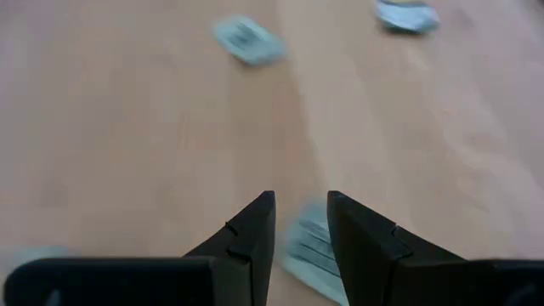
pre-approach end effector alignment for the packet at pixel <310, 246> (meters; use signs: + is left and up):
-0.007, -0.031
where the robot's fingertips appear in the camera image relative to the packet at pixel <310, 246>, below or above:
above
